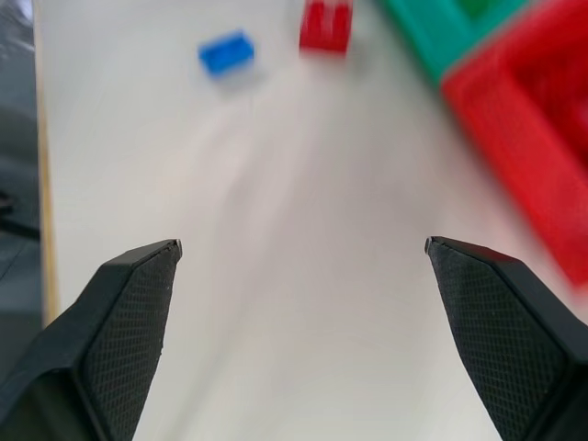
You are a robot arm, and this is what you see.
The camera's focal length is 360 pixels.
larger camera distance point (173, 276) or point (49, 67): Point (49, 67).
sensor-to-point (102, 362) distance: 6.0 cm.
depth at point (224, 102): 23.2 cm.
